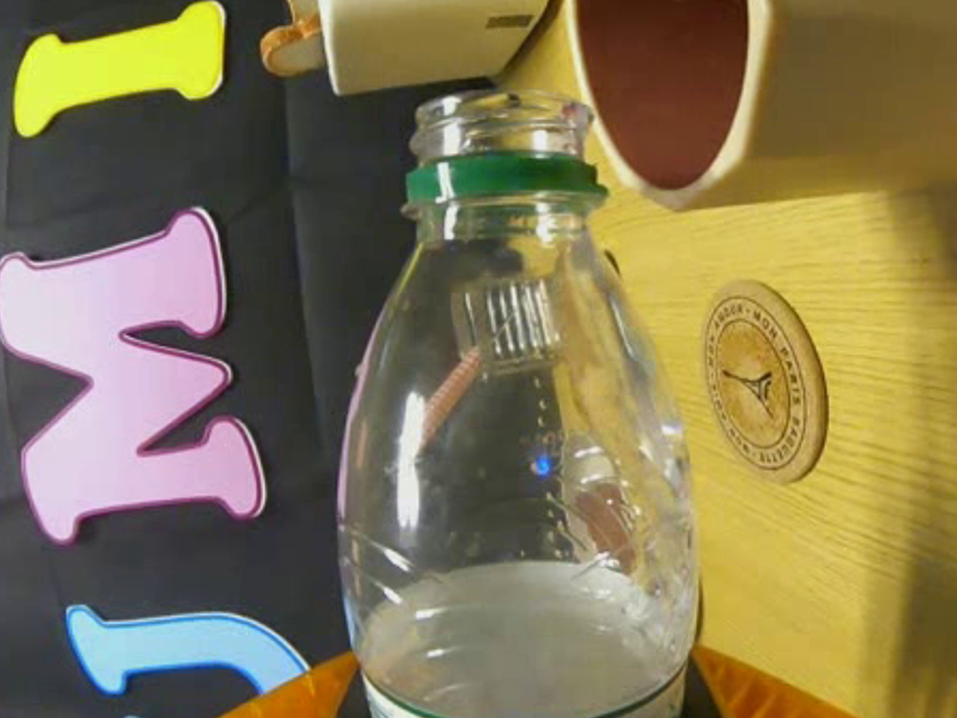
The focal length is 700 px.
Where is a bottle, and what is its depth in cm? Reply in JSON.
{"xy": [513, 464], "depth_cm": 9.6}
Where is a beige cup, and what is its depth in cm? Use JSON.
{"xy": [836, 48], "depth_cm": 8.8}
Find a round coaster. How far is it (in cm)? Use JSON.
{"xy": [761, 357], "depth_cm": 28.4}
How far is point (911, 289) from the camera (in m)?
0.195
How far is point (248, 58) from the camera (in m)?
0.654
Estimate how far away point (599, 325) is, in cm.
10.2
